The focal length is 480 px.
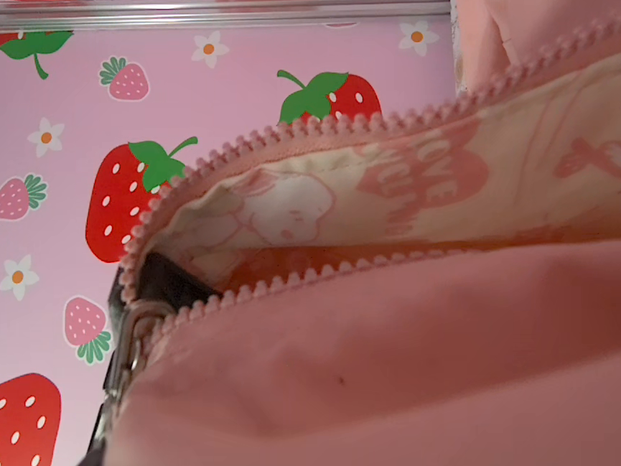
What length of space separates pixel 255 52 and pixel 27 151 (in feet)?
1.319

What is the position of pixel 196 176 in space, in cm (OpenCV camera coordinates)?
(-2.7, -1.3, 11.0)

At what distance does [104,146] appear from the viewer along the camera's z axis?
0.748m

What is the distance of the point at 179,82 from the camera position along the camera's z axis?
76.3 centimetres

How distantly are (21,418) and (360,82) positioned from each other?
2.250ft

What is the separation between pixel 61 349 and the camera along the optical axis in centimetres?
69.5

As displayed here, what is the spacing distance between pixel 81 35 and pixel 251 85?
0.314m

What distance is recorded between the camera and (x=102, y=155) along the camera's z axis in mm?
745

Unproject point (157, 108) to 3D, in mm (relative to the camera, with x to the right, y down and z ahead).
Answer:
(-250, -191, 757)

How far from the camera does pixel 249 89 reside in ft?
2.486

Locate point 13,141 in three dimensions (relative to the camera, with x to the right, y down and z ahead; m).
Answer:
(-0.491, -0.143, 0.754)

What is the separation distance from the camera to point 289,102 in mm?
751

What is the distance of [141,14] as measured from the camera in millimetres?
768

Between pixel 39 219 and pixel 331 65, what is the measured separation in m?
0.515

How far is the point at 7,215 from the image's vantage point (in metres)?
0.732

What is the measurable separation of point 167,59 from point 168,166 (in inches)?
6.90

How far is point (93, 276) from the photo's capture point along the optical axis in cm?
71.2
